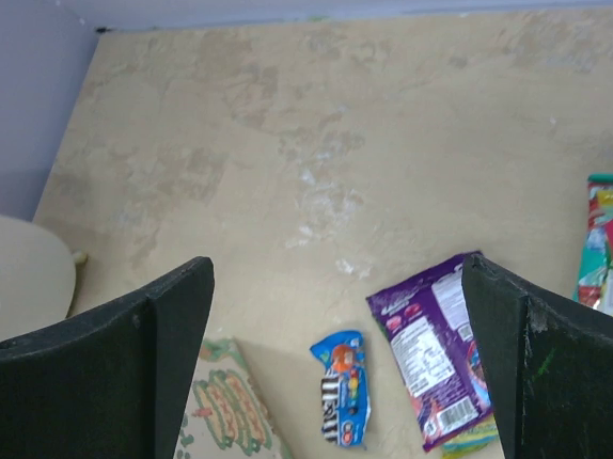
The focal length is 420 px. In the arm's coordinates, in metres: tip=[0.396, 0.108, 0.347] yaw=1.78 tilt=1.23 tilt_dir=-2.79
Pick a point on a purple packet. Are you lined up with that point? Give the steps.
Purple packet: pixel (429, 341)
Spot straight below the gripper: (449, 316)
Gap right in the picture: about -0.020 m
Gap up in the picture: about -0.021 m
Picture right, in the arm's axes = (cos(yaw), sin(yaw)) = (cos(1.78), sin(1.78)) = (-0.208, 0.978)
Picture up, in the arm's axes = (-sin(yaw), cos(yaw)) = (-0.978, -0.208)
Move = gap right * picture right + gap up * picture up = -0.020 * (-0.208, 0.978) + (-0.021) * (-0.978, -0.208) = (0.025, -0.015) m
Goal = tip + move = (0.396, 0.108) + (0.025, -0.015) = (0.421, 0.093) m
Distance to move = sqrt(0.025^2 + (-0.015)^2) = 0.029 m
Lined up (within 0.02 m)? 0.029 >= 0.02, so no
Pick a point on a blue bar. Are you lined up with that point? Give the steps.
Blue bar: pixel (343, 383)
Spot straight below the gripper: (449, 316)
Gap right in the picture: about -0.121 m
Gap up in the picture: about -0.062 m
Picture right, in the arm's axes = (cos(yaw), sin(yaw)) = (cos(1.78), sin(1.78)) = (-0.208, 0.978)
Picture up, in the arm's axes = (-sin(yaw), cos(yaw)) = (-0.978, -0.208)
Move = gap right * picture right + gap up * picture up = -0.121 * (-0.208, 0.978) + (-0.062) * (-0.978, -0.208) = (0.086, -0.105) m
Goal = tip + move = (0.396, 0.108) + (0.086, -0.105) = (0.482, 0.003) m
Distance to move = sqrt(0.086^2 + (-0.105)^2) = 0.136 m
Lined up (within 0.02 m)? 0.136 >= 0.02, so no
